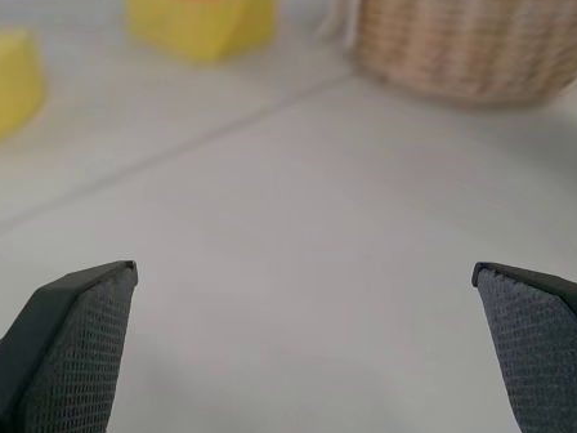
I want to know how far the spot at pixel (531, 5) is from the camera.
About 36.3 cm
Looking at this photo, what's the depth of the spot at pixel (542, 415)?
About 8.1 cm
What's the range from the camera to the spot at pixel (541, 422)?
About 8.1 cm
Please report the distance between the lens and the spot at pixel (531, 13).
About 36.7 cm
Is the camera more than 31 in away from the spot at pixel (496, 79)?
No
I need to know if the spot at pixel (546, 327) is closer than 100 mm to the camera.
Yes
